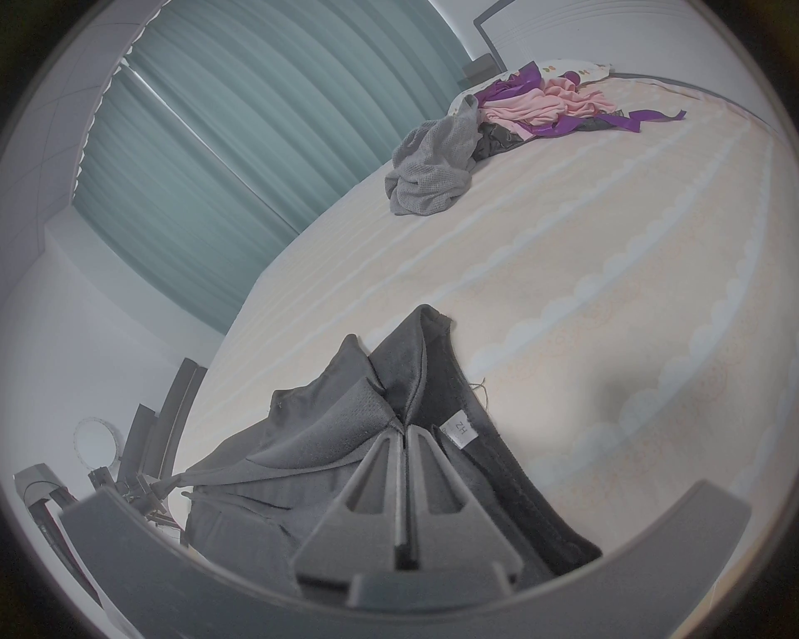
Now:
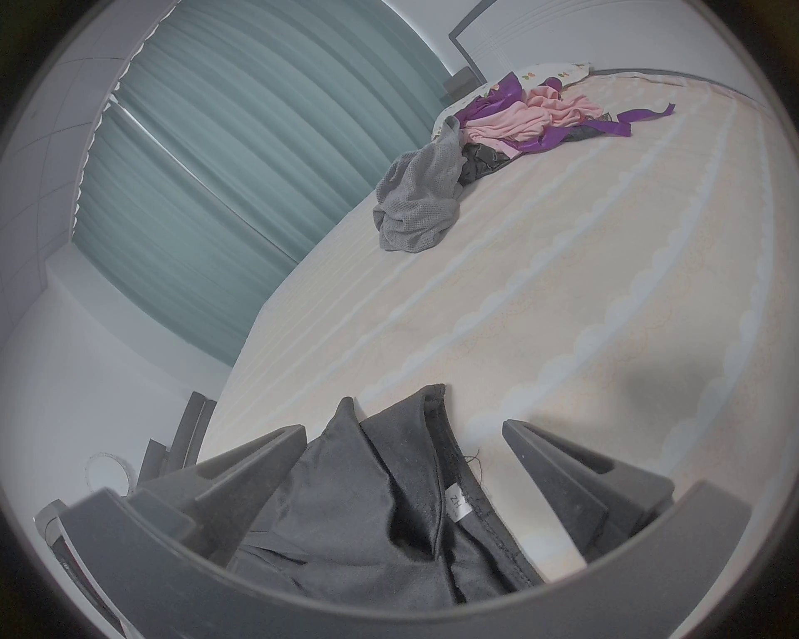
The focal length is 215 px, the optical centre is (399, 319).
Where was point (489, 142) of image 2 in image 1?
[504, 123]
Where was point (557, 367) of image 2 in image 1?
[559, 306]
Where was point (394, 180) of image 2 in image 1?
[411, 146]
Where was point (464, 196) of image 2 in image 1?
[476, 169]
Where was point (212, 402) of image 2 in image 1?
[203, 369]
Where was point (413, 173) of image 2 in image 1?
[431, 140]
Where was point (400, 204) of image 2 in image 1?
[417, 168]
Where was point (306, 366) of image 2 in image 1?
[308, 320]
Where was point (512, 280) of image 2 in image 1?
[519, 237]
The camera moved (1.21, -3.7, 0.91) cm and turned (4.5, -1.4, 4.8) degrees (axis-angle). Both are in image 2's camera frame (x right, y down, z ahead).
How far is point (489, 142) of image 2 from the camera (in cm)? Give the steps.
Same point in image 1: (504, 123)
Lens distortion: too large to triangulate
Depth: about 29.1 cm
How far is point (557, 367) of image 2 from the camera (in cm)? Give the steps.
Same point in image 1: (559, 306)
Lens distortion: too large to triangulate
Depth: about 11.1 cm
